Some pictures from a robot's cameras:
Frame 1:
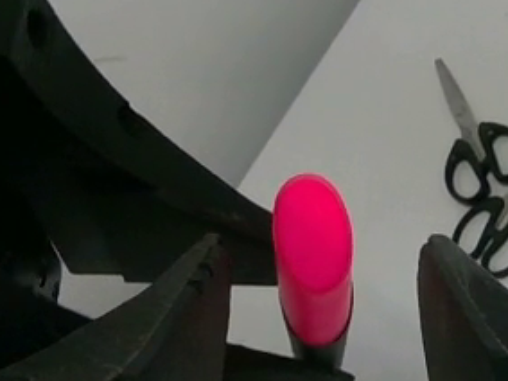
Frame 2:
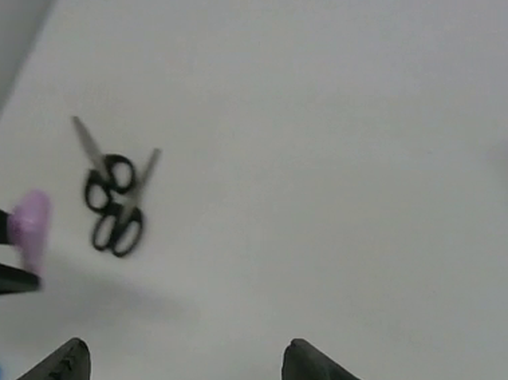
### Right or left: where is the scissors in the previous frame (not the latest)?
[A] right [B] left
[A]

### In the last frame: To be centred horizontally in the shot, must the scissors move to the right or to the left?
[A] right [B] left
[A]

